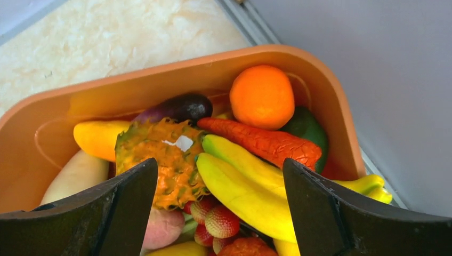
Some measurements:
Operator: Which is farther from the fingertips of the gripper in this image, the banana at 240,182 or the carrot at 261,141?
a) the carrot
b) the banana
Robot: a)
Operator: On the image's horizontal axis, does the banana at 240,182 fall left or right of the orange basket at 160,74?
a) right
b) left
Robot: a)
Operator: In image coordinates, must the orange basket at 160,74 move up or down to reach the banana at 240,182?
a) up
b) down
Robot: b)
